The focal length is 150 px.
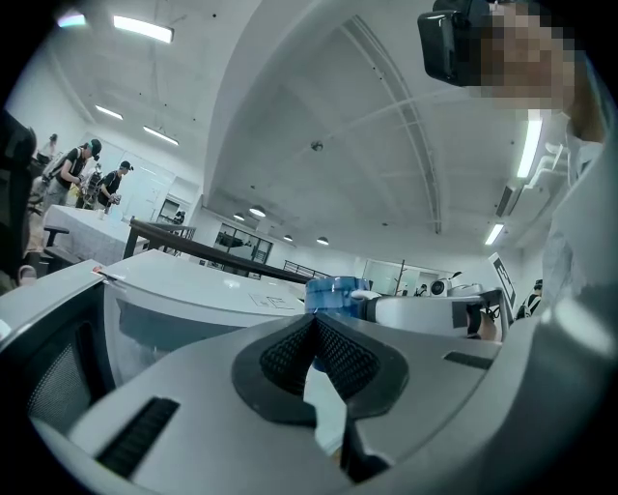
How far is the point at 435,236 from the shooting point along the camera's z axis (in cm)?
390.5

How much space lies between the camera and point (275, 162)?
341.1cm

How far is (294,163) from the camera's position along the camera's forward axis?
3331 millimetres

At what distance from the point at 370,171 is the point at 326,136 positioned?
120.7cm

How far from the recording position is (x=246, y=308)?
0.232 m

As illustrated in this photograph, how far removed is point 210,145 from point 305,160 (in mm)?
2175

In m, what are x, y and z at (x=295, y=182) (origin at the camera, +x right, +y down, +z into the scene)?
(-0.440, -1.813, 4.036)

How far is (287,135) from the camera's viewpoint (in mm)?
2570

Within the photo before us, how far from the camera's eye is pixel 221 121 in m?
1.086

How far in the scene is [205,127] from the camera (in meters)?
2.631

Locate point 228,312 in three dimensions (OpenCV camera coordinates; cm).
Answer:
(-13.3, 10.9, 20.5)

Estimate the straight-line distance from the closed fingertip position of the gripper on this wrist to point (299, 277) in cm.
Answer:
121.6

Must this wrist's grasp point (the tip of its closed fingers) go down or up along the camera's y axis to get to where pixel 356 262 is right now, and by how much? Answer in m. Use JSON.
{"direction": "down", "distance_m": 0.601}

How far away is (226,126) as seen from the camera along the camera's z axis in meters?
1.156

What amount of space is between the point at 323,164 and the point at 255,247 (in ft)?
13.719

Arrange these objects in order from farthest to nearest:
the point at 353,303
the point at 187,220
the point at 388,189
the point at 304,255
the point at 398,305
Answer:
the point at 304,255 → the point at 187,220 → the point at 388,189 → the point at 353,303 → the point at 398,305

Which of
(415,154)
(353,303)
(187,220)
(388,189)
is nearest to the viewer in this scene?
(353,303)

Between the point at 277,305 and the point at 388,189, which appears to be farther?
the point at 388,189

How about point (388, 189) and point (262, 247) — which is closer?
point (388, 189)

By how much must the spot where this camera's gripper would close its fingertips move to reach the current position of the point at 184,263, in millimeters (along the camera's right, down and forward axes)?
(-365, 0, 227)

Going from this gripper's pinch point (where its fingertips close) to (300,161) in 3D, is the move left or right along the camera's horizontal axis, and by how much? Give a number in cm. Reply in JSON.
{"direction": "left", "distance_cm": 26.0}

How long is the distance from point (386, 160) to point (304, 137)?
5.508ft

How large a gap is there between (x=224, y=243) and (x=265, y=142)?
4.136 meters

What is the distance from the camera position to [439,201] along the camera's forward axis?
273.4 centimetres

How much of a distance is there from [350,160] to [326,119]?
1.034m

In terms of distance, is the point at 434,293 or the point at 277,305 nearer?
the point at 434,293

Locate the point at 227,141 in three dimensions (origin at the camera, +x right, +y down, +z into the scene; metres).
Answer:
(-1.111, -1.370, 1.550)
